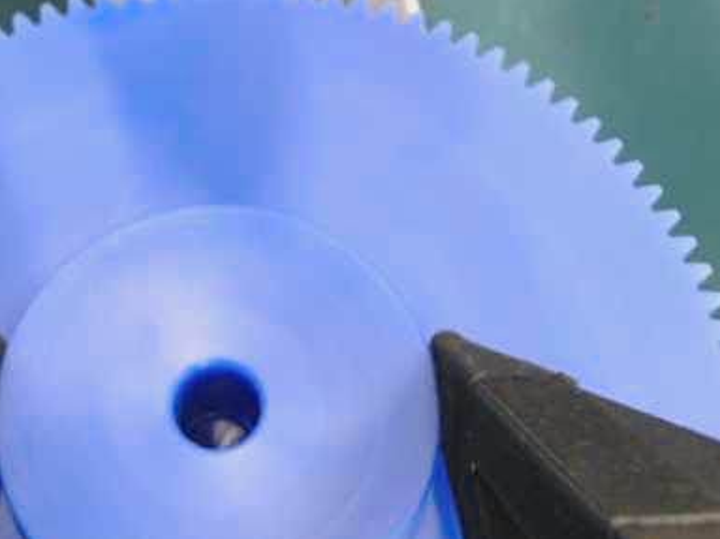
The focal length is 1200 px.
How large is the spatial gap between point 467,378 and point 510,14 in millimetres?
128

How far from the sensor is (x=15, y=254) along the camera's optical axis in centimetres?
16.7

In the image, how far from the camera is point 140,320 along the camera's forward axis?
158mm

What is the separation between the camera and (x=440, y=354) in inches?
6.10

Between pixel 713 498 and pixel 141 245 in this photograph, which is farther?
pixel 141 245

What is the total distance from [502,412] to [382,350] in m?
0.035

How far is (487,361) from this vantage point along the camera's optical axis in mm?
147

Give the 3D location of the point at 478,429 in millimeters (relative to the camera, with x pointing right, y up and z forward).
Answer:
(13, -18, 137)

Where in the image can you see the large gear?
[234, 250]

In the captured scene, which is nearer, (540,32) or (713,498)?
(713,498)

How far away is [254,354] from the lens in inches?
6.22

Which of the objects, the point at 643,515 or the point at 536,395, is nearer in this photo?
the point at 643,515

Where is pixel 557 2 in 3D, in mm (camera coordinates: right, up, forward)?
(40, 54, 249)

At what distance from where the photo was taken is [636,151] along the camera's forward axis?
24.7 centimetres

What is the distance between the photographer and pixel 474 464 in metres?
0.141

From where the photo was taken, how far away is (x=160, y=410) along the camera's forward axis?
0.505 feet

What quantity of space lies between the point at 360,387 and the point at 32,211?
2.14 inches
